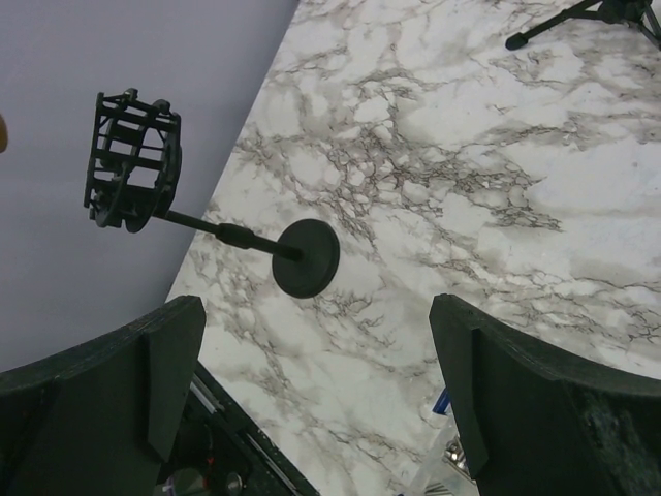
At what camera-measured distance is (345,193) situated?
547 mm

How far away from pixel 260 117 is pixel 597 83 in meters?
0.497

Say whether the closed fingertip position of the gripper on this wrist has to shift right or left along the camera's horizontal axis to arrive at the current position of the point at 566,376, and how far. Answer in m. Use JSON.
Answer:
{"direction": "right", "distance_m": 0.047}

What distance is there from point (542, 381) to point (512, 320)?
349 millimetres

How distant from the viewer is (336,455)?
18.36 inches

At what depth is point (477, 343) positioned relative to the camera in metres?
0.101

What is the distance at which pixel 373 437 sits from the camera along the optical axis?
0.445 meters

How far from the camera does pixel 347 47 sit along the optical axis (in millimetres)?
613

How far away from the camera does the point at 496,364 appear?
0.089 metres

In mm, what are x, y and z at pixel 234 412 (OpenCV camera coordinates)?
(-140, 232, 576)

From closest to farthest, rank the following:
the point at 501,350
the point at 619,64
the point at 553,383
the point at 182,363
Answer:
the point at 553,383, the point at 501,350, the point at 182,363, the point at 619,64

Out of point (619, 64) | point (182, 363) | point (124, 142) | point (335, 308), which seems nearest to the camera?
point (182, 363)

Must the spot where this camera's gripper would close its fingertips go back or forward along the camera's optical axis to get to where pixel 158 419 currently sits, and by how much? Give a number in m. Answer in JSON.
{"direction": "back", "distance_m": 0.040}

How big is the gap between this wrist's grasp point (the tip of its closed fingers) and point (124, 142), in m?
0.277

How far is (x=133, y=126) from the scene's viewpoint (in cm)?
39.5

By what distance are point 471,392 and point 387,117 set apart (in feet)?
1.576

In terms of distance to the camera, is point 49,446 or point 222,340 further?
point 222,340

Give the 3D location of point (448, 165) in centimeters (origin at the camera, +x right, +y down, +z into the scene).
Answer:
(13.3, -9.7, 46.6)

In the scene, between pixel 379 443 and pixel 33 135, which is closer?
pixel 379 443

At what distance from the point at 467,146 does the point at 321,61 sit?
30.8cm

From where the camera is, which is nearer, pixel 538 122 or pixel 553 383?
pixel 553 383

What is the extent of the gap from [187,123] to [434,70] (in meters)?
0.427

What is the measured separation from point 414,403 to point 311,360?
148mm

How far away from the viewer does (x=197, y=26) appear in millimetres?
658

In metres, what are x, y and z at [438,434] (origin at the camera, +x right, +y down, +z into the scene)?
(0.106, 0.185, 0.406)

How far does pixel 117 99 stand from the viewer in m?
0.293

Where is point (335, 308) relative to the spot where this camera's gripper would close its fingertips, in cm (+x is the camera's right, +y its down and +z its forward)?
(0.8, 5.4, 36.6)
